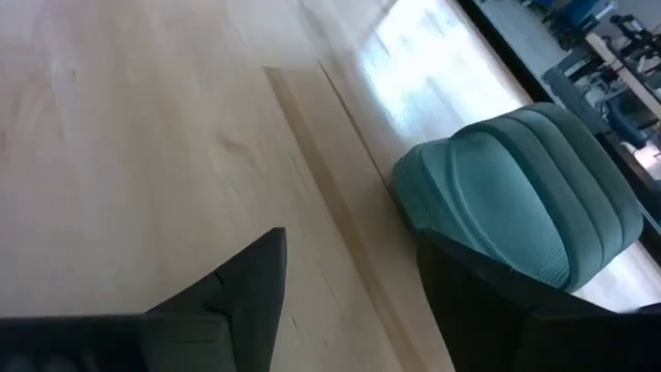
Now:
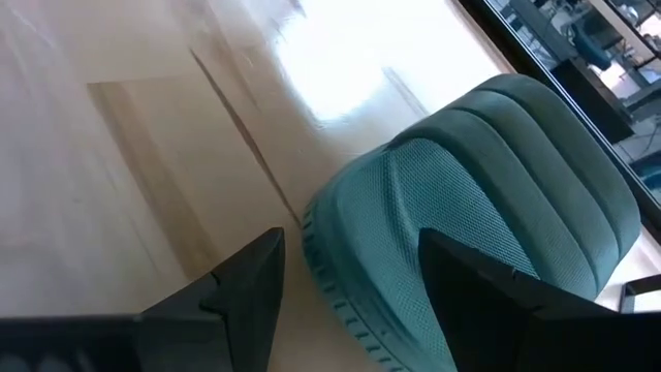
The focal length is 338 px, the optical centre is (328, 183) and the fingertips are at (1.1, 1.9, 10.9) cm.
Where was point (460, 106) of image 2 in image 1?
[509, 116]
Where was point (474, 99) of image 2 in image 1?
[520, 114]
